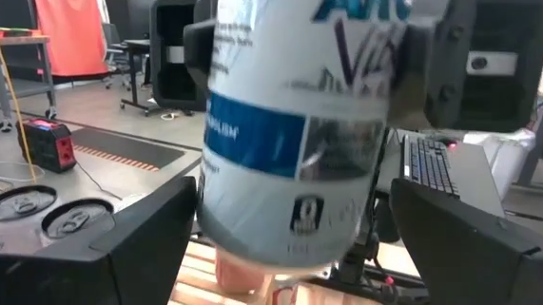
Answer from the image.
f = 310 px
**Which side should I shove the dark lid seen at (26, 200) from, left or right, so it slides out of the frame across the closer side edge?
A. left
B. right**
B

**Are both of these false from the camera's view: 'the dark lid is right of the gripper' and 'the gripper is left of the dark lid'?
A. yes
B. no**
A

